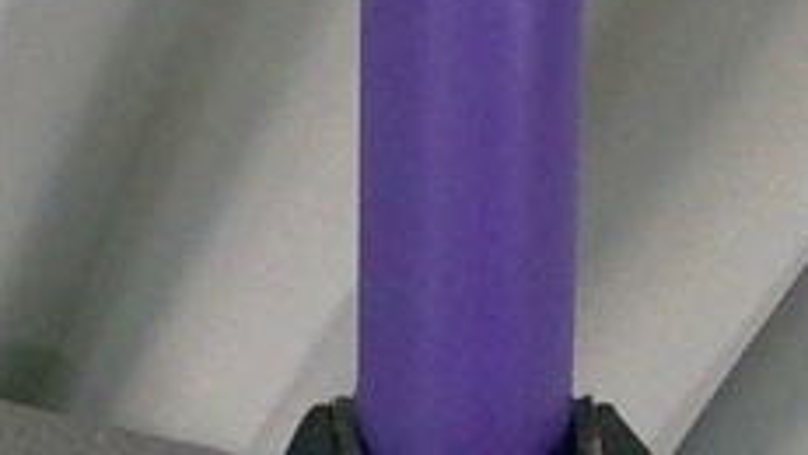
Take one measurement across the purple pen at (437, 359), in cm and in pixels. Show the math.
Physical span ≈ 1.4 cm
Edge pixels: (357, 359), (567, 361)
Span in the image = √((567 - 357)² + (361 - 359)²) = 210 px
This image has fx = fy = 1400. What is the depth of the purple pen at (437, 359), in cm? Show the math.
Distance = focal length · physical span / span in the image = 1400 · 1.4 / 210 = 9.3 cm
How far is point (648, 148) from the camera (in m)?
0.452
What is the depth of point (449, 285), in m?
0.089
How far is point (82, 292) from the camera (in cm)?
47.5
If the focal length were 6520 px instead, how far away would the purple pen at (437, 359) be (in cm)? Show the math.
Distance = focal length · physical span / span in the image = 6520 · 1.4 / 210 = 43.5 cm
